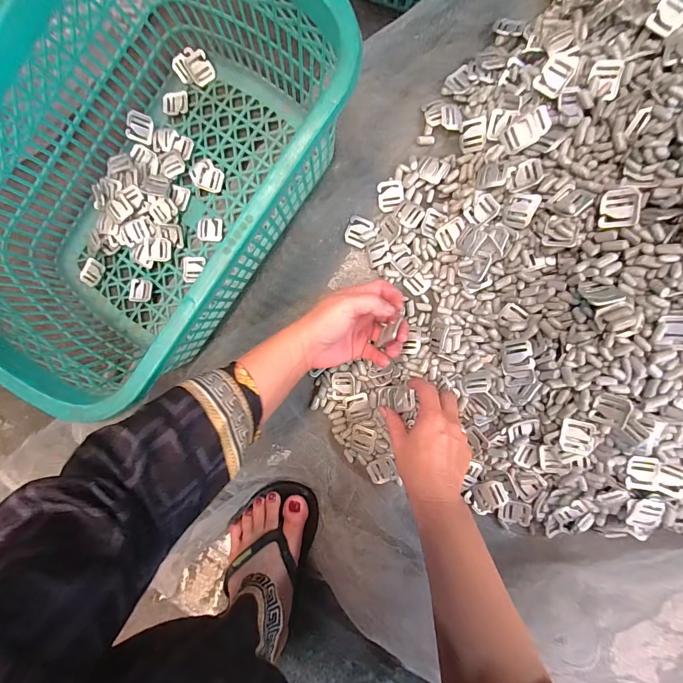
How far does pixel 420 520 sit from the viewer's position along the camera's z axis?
31.9 centimetres

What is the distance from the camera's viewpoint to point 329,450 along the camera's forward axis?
0.42 m

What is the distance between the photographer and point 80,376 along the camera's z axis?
0.37m

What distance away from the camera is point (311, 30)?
0.33 metres

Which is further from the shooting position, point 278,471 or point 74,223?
point 74,223

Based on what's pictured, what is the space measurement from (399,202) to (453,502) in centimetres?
34.1

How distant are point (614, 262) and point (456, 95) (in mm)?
267

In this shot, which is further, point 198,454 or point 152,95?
point 152,95

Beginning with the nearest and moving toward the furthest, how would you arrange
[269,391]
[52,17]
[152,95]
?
[269,391]
[52,17]
[152,95]

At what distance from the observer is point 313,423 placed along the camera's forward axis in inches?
17.16

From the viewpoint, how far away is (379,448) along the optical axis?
1.441 ft

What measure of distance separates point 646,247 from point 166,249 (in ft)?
1.75

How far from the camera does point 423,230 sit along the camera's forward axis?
43.2 centimetres

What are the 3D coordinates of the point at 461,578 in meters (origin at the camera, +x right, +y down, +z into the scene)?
(0.097, 0.192, 0.285)

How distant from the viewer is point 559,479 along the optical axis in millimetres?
404

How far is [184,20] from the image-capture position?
0.43m

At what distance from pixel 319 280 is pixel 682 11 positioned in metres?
0.44

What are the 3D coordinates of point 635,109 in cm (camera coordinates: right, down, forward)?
(27.7, -21.9, 33.9)

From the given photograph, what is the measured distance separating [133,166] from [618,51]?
22.35 inches

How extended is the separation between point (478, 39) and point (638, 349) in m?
0.41

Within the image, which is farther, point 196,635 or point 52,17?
point 52,17

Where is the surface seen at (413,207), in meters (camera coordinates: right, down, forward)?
(0.087, -0.162, 0.432)

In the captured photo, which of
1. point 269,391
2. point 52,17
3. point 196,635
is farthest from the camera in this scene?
point 52,17
